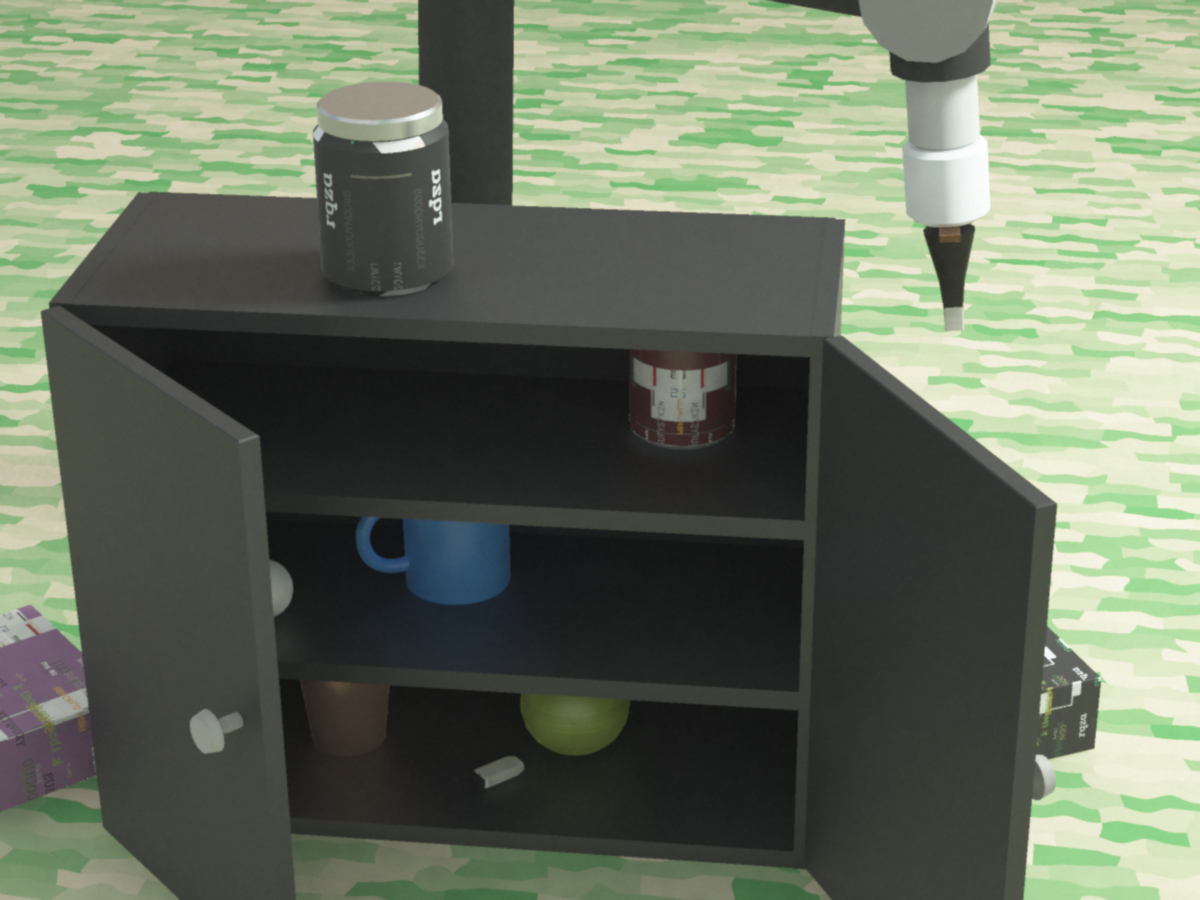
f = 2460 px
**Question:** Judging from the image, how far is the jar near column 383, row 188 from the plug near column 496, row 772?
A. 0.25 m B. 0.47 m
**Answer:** B. 0.47 m

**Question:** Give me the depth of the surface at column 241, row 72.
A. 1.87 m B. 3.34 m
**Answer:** B. 3.34 m

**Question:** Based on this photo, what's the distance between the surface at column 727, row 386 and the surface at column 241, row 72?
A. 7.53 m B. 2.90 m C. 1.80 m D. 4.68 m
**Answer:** C. 1.80 m

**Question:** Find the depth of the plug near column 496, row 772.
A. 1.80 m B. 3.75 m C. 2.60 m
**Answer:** A. 1.80 m

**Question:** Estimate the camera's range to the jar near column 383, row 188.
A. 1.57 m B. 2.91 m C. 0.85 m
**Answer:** A. 1.57 m

